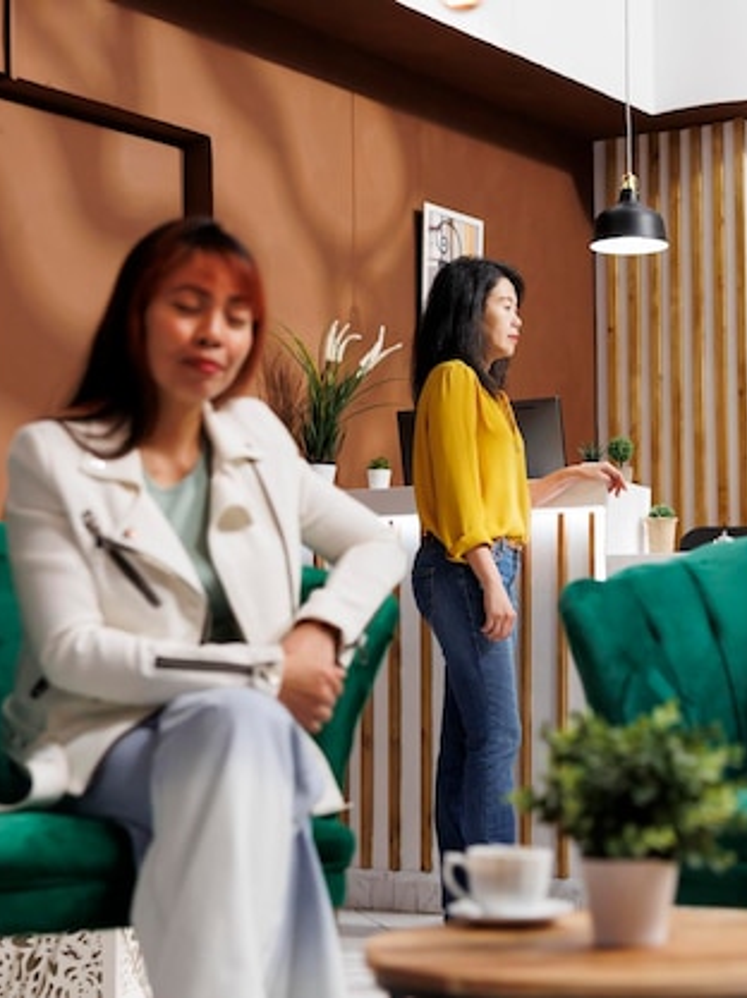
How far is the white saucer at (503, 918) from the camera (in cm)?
189.3
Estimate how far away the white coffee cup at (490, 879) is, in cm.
189.7
